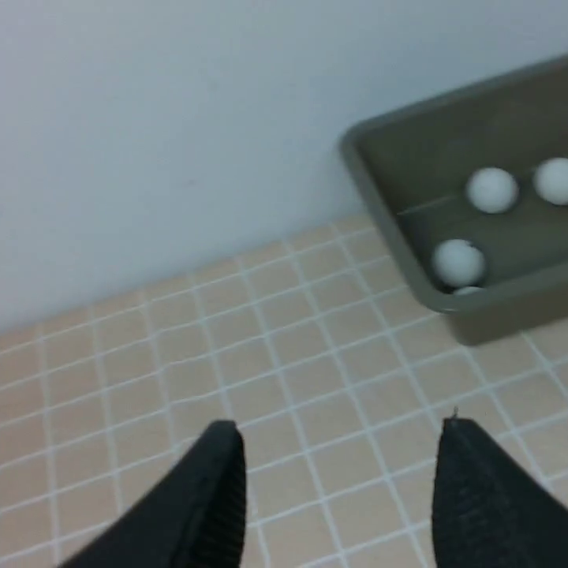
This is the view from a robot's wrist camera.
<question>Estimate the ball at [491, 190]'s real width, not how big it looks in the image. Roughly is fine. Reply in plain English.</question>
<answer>Width-wise, the ball at [491, 190] comes in at 0.04 metres.</answer>
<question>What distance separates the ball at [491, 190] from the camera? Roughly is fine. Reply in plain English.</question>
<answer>Relative to the camera, the ball at [491, 190] sits at a depth of 0.62 metres.</answer>
